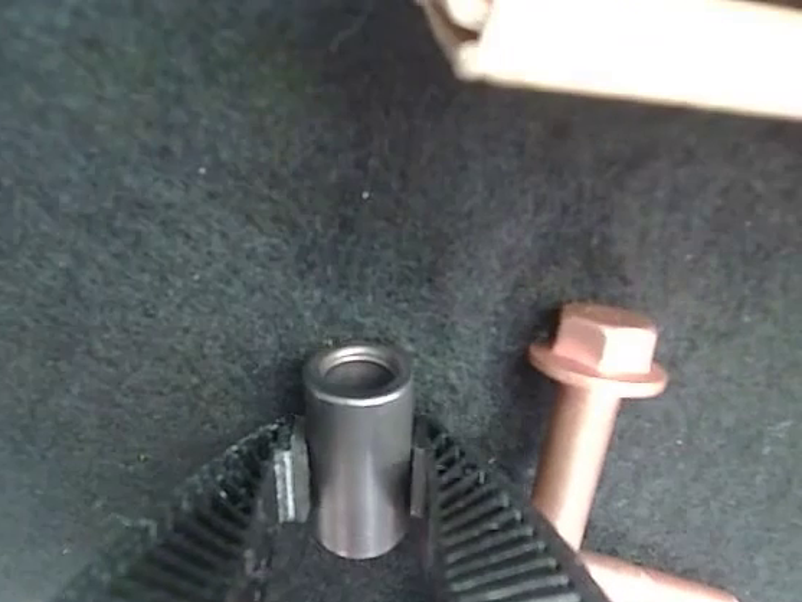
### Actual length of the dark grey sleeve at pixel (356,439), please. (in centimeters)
4.0 centimeters.

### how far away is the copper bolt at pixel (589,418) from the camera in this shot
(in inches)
4.3 inches.

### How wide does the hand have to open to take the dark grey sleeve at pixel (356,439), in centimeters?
1.7 centimeters.

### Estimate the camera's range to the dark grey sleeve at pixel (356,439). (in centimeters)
10.7 centimeters.

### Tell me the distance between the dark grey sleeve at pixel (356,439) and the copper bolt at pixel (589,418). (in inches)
1.5 inches.

